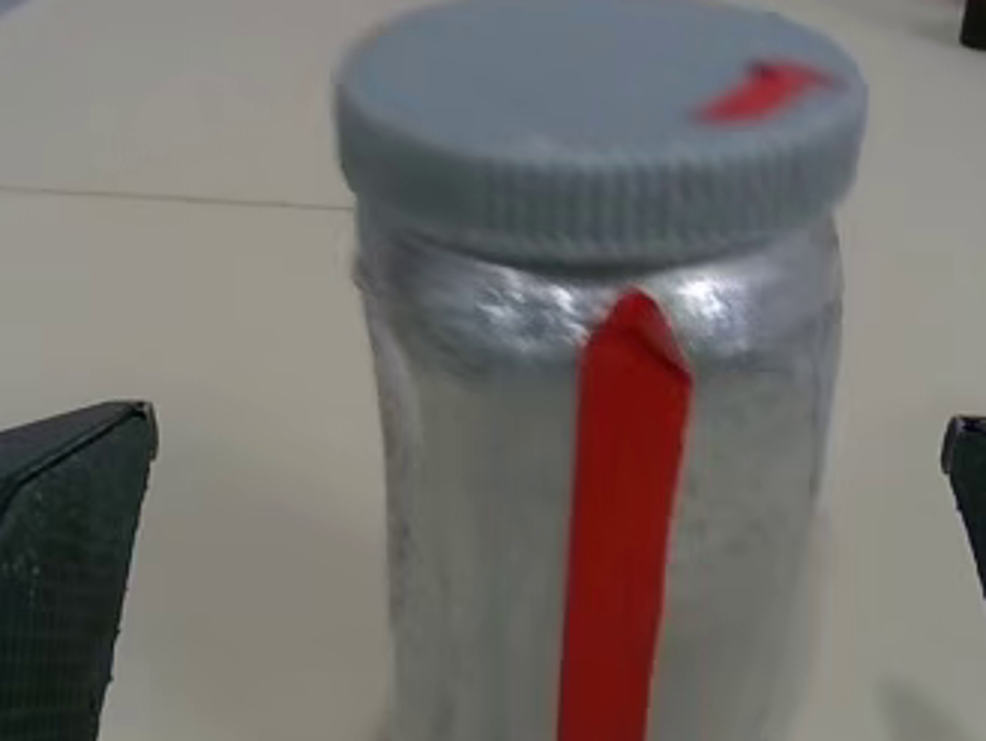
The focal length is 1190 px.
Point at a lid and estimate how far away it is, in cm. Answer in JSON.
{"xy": [597, 121], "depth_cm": 9.4}
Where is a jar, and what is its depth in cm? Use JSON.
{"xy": [597, 553], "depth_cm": 10.3}
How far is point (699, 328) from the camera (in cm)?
9.5
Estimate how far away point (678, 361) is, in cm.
9.5
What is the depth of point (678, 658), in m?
0.11
